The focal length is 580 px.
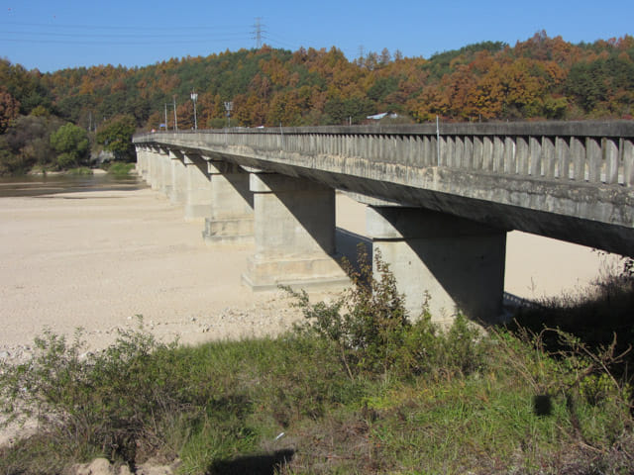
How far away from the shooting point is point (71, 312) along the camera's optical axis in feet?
53.4

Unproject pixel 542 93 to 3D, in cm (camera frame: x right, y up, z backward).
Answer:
(1506, 963, -3859)

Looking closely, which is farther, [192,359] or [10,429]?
[192,359]

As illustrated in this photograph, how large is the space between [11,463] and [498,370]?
6114 millimetres

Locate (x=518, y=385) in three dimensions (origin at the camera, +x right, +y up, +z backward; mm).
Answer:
(2460, -1807, -7051)

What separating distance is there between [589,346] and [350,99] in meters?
63.9

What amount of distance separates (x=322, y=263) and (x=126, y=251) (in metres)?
10.7

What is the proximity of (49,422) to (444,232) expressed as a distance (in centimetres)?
751

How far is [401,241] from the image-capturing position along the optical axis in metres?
11.1

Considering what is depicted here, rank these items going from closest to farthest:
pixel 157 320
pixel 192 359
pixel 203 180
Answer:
pixel 192 359 < pixel 157 320 < pixel 203 180

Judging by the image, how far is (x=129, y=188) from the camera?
62688 mm

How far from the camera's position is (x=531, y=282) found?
18344mm

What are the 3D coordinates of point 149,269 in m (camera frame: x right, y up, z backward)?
(-6.34, -1.22, -21.81)

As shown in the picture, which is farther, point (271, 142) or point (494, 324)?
point (271, 142)

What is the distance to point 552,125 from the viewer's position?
6.11 meters

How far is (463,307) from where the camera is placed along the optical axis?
461 inches

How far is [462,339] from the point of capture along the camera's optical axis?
8562mm

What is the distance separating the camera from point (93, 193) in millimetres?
55625

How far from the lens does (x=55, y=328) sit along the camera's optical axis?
14.7m

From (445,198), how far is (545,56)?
80319 millimetres

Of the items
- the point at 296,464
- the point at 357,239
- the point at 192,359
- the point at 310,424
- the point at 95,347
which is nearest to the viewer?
the point at 296,464

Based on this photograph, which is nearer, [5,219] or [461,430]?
[461,430]

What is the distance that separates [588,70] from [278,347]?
3976cm
